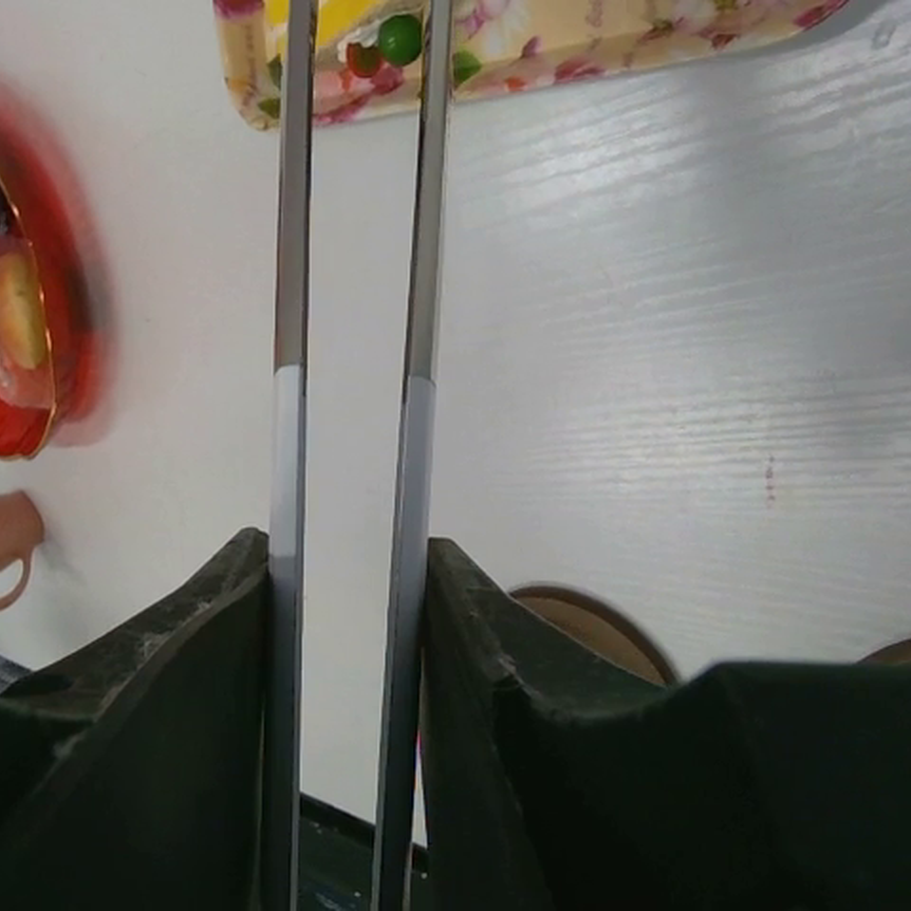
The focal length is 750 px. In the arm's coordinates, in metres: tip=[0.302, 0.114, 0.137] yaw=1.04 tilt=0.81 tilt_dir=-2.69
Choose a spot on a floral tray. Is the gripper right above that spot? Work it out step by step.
Floral tray: at (519, 46)
Going straight down, the gripper lands at: (614, 377)
Error right in the picture: about -0.043 m
Error up in the picture: about 0.093 m
Picture right, in the arm's axes = (cos(yaw), sin(yaw)) = (cos(1.04), sin(1.04)) = (0.506, 0.862)
Picture up, in the arm's axes = (-sin(yaw), cos(yaw)) = (-0.862, 0.506)
Move = error right * picture right + error up * picture up = -0.043 * (0.506, 0.862) + 0.093 * (-0.862, 0.506) = (-0.102, 0.010) m
Target = tip + move = (0.302, 0.114) + (-0.102, 0.010) = (0.200, 0.124) m
Distance to move = sqrt((-0.102)^2 + 0.010^2) = 0.102 m
Lined up (within 0.02 m)? 0.102 >= 0.02, so no
